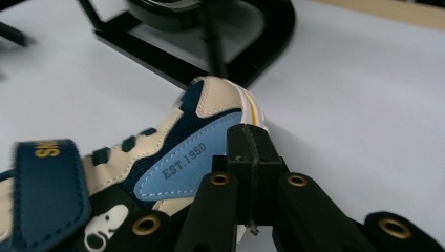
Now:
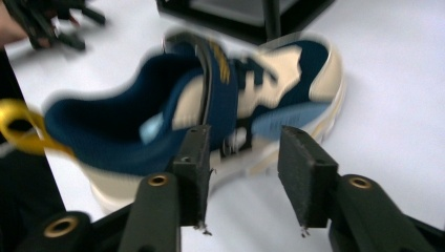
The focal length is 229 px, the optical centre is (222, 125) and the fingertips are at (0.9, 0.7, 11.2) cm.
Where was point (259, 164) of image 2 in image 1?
out of view
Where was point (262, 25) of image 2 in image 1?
[207, 71]
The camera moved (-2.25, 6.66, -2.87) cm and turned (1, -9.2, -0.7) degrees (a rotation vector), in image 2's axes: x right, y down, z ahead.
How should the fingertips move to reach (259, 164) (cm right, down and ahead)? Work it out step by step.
In image 1: out of view, so can't triangulate
Depth ≈ 16.7 cm
Right of the camera = (x - centre x) * depth / focal length = (259 - 222) * 16.7 / 229 = 2.7 cm
Down from the camera = (y - centre y) * depth / focal length = (164 - 125) * 16.7 / 229 = 2.8 cm
From the fingertips = (right, down, depth) - fingertips = (2.7, 2.8, 16.7) - (0.9, 0.7, 11.2) = (1.8, 2.1, 5.5) cm
Between the fingers? no
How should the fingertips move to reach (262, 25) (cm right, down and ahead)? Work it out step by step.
In image 1: (207, 71)
Lens distortion: small
Corrected for the turn = (207, 71) rotated by (-1, 9.2, 0.7) degrees = (244, 75)
Parallax in y = 75 - 25 = 50 px
Pixels from centre = 75 - 125 = -50 px
Depth = (focal length * move down - pixels from centre * move ahead) / parallax = (229 * 6.66 - (-50) * (-2.87)) / 50 = (1525.14 - 143.5) / 50 = 1381.64 / 50 = 27.6 cm
Right of the camera ≈ 5.0 cm
Down from the camera ≈ -12.1 cm
From the fingertips = (right, down, depth) - fingertips = (5.0, -12.1, 27.6) - (0.9, 0.7, 11.2) = (4.1, -12.8, 16.4) cm
Between the fingers? no
